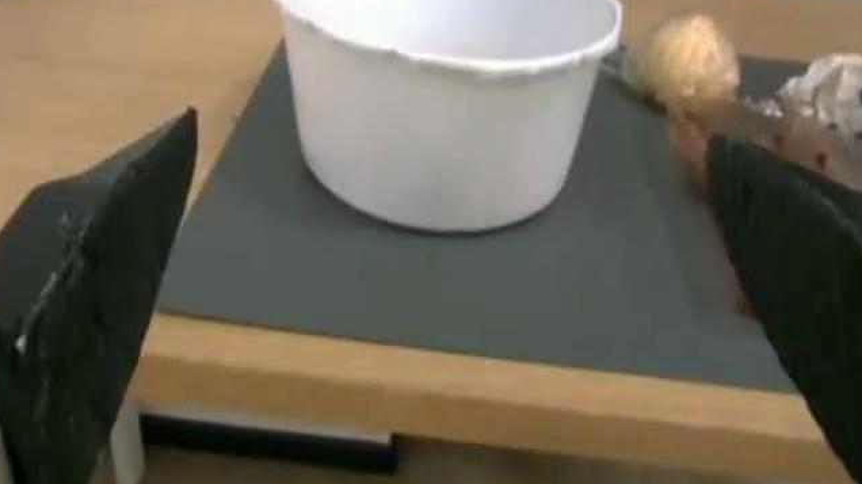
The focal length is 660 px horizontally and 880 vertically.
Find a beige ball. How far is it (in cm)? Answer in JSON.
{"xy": [681, 64], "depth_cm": 52.2}
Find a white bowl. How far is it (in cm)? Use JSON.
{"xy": [427, 67], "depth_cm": 33.8}
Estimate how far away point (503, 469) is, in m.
1.291
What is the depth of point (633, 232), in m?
0.408
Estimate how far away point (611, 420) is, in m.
0.307
